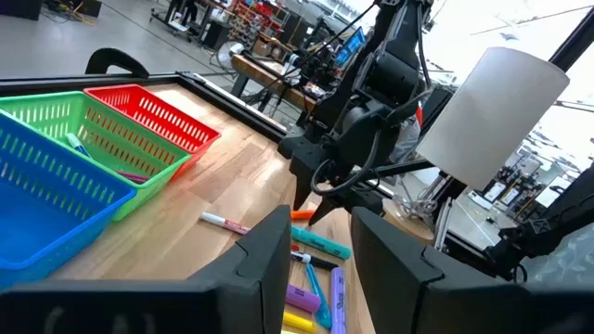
Prompt: Could you work out how far sideways the hand needs to shift to line up with the green basket near (x=126, y=148)? (in m)
Response: 0.223 m left.

Prompt: How far in front of the end effector tip, along its axis, is the red basket near (x=126, y=97)? (in m)
Response: 0.356 m.

Prompt: Which is closer to the manipulator's fingertips, the blue basket near (x=62, y=198) or the teal marker near (x=302, y=236)?
Response: The blue basket.

Prompt: The blue marker near (x=322, y=314): nearer than 0.5 m to the end effector's fingertips?
Response: Yes.

Prompt: Side offset from my fingertips to the red basket near (x=126, y=97)? (in m)
Response: 0.268 m left.

